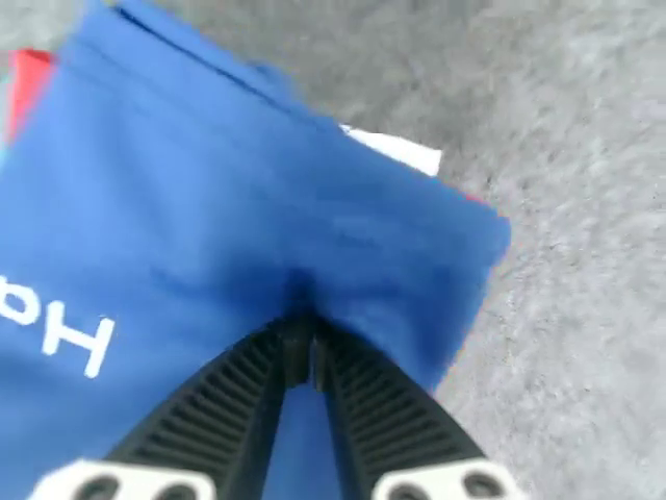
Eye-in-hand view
<question>I'm trying to figure out if the point at <520, 210> or the point at <409, 419> is closer to the camera. Which?
A: the point at <520, 210>
B: the point at <409, 419></question>
<answer>B</answer>
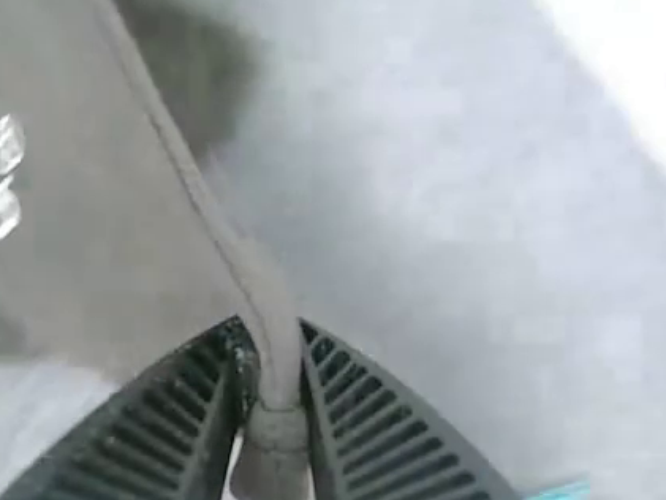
<question>I'm trying to figure out if the point at <315, 269> or the point at <627, 124> is closer to the camera. Which?
A: the point at <315, 269>
B: the point at <627, 124></question>
<answer>A</answer>
